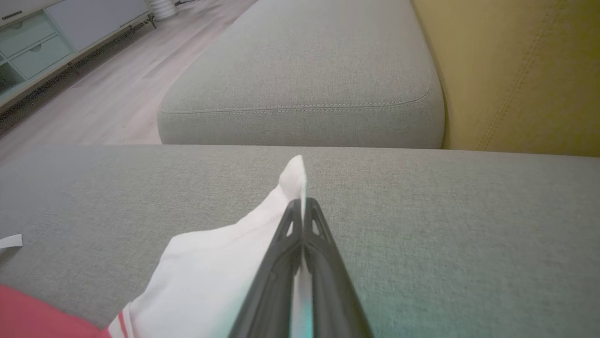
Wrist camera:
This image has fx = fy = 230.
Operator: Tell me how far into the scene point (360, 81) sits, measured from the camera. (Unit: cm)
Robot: Point (360, 81) sits about 36.9 centimeters away.
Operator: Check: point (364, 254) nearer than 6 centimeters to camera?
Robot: No
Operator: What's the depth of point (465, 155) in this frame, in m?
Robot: Around 0.222 meters.
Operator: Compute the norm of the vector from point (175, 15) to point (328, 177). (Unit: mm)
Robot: ~3531 millimeters
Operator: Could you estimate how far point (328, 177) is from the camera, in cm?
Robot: Close to 21.7 centimeters.
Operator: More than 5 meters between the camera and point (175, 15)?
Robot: No
